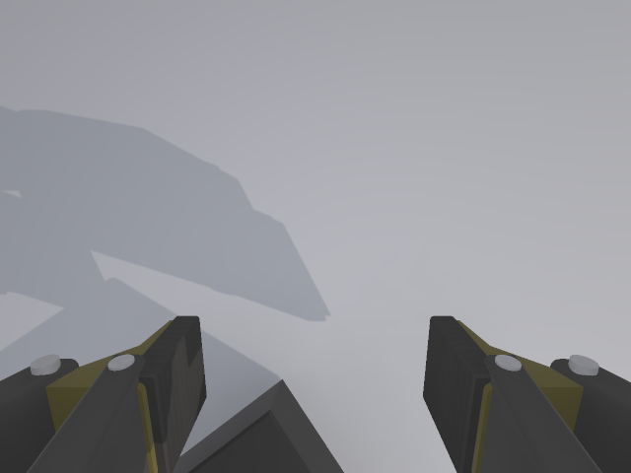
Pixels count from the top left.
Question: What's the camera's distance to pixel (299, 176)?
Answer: 12.5 cm

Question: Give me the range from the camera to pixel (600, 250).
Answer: 11.9 cm

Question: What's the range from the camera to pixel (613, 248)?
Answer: 12.0 cm

